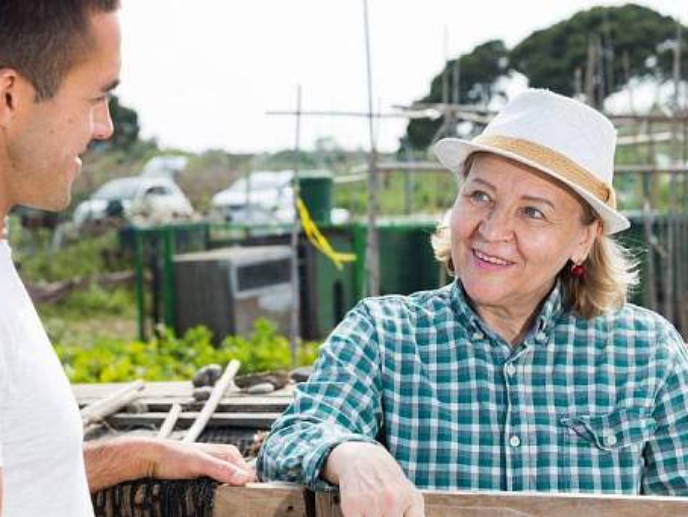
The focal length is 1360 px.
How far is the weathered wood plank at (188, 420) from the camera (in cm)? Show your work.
Edges: (108, 419), (275, 421)
Actual size ≈ 36.7 cm
Size in the image = √((275 - 108)² + (421 - 419)²) = 167 px
Depth = focal length · actual size / size in the image = 1360 · 36.7 / 167 = 298.9 cm
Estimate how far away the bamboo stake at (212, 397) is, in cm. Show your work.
Edges: (239, 360), (188, 442)
Actual size ≈ 21.0 cm
Size in the image = √((239 - 188)² + (442 - 360)²) = 97 px
Depth = focal length · actual size / size in the image = 1360 · 21.0 / 97 = 294.4 cm
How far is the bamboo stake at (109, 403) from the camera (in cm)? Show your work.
Edges: (81, 419), (145, 386)
Actual size ≈ 16.0 cm
Size in the image = √((145 - 81)² + (419 - 386)²) = 72 px
Depth = focal length · actual size / size in the image = 1360 · 16.0 / 72 = 302.2 cm
